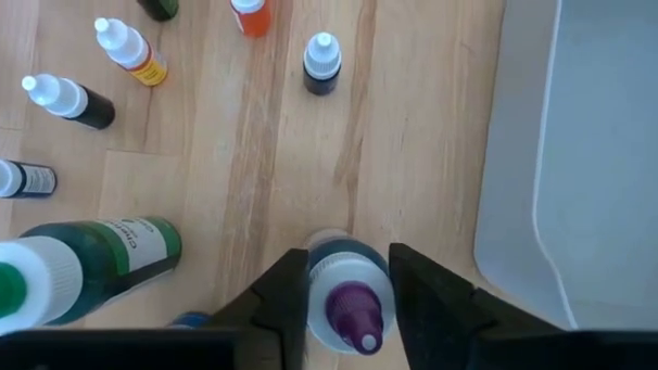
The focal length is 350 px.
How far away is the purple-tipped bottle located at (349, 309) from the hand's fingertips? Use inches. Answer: I'd put it at 0.9 in.
